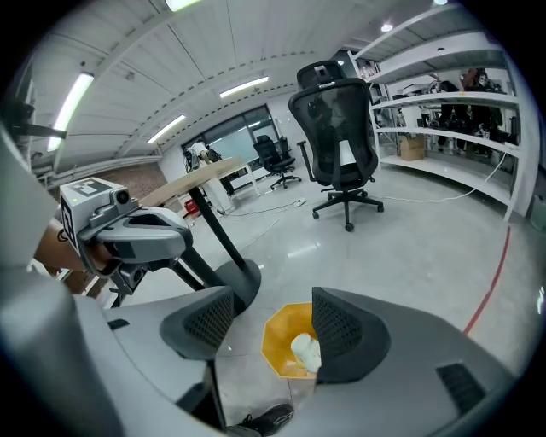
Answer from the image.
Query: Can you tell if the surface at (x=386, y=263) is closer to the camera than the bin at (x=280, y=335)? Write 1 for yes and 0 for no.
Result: 0
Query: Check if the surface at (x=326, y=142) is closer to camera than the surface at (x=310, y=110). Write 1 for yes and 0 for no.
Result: 0
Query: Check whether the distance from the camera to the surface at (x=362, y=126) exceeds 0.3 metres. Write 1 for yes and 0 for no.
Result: 1
